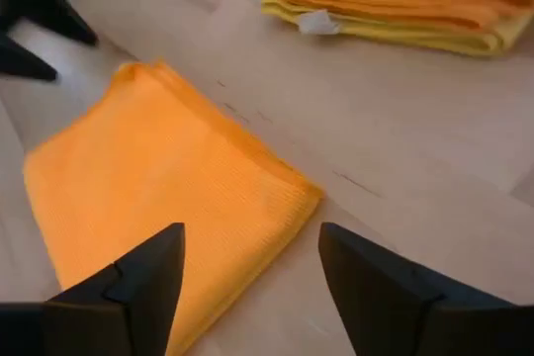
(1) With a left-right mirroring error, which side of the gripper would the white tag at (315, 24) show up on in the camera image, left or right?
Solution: Left.
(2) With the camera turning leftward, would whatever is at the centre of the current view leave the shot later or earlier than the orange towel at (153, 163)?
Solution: Earlier.
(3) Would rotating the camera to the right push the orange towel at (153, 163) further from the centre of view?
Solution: Yes.
